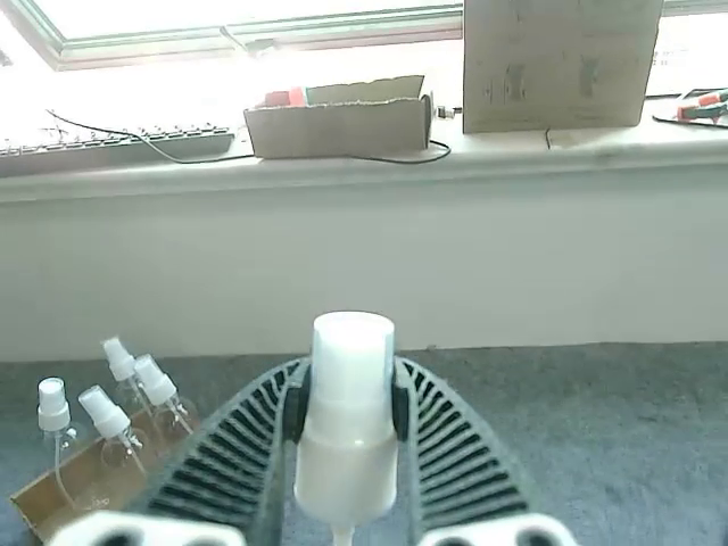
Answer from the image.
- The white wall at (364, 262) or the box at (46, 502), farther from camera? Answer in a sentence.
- The white wall is further.
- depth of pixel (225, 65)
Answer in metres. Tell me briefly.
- Roughly 0.938m.
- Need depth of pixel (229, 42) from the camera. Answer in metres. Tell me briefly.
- About 0.890m from the camera.
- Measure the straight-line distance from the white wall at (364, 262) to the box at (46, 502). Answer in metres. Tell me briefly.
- Somewhere around 0.388m.
